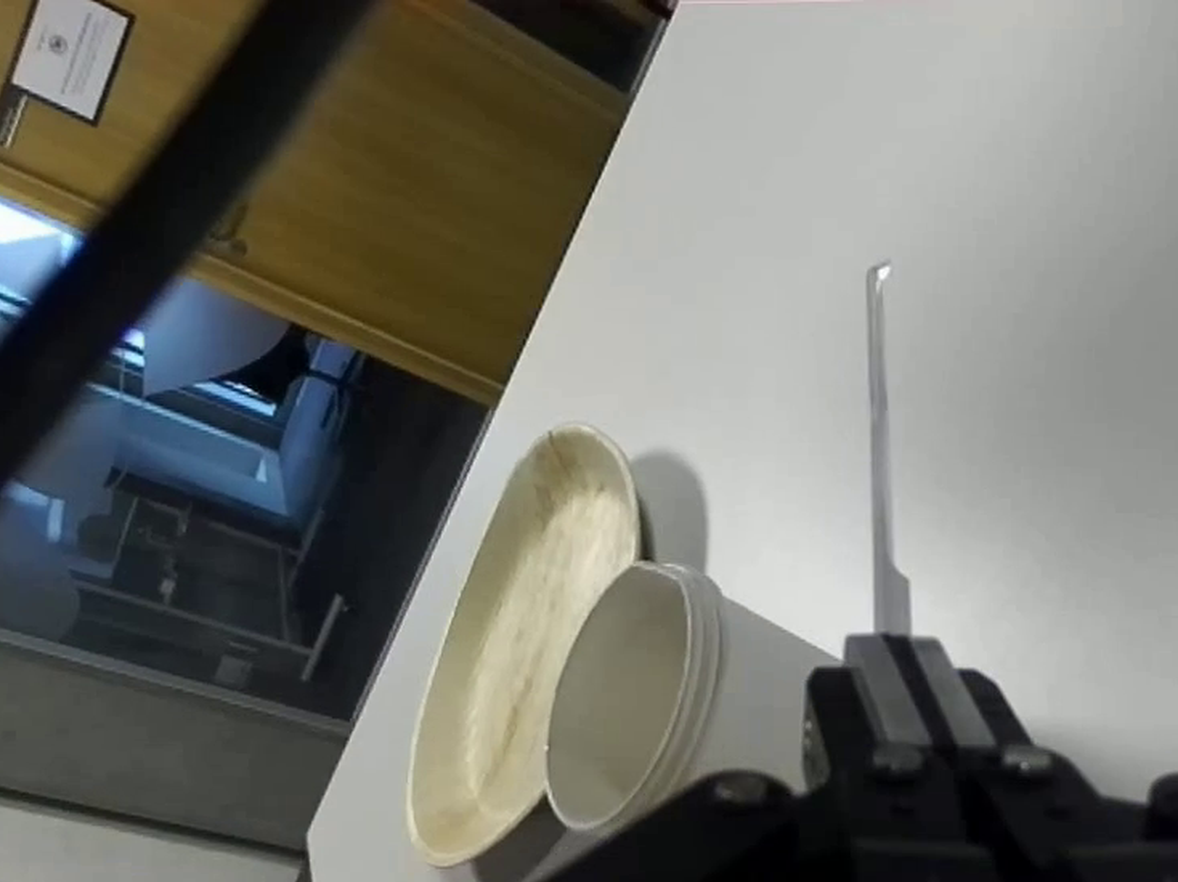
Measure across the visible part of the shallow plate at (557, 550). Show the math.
True span ≈ 23.9 cm
Opposite edges: (433, 864), (605, 437)
Apparent span = √((605 - 433)² + (864 - 437)²) = 460 px
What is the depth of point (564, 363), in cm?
76.7
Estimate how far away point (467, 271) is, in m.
3.47
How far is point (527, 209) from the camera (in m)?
3.47
